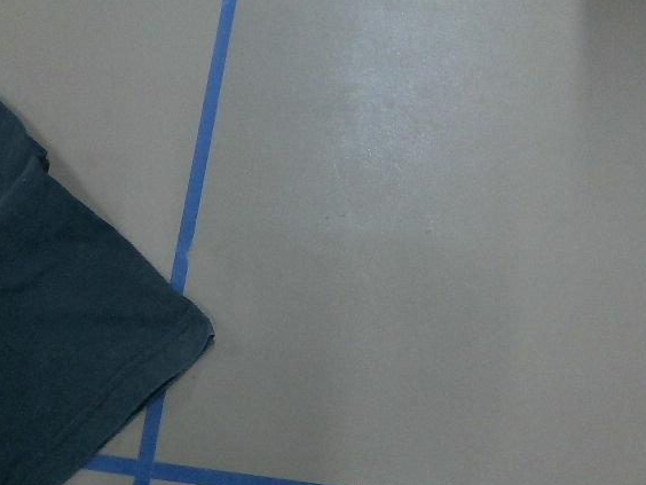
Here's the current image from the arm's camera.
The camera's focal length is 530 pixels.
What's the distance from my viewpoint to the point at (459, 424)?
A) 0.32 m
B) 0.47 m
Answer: A
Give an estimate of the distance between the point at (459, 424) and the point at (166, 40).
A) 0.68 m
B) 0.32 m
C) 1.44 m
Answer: B
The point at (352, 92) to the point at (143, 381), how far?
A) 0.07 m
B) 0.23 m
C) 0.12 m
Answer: B
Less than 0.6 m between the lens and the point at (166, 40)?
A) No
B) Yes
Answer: B
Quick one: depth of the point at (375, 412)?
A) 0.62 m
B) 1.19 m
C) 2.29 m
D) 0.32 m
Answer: D
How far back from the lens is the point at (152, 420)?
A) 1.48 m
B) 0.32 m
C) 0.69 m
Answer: B
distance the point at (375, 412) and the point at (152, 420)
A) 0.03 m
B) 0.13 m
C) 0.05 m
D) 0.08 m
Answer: B
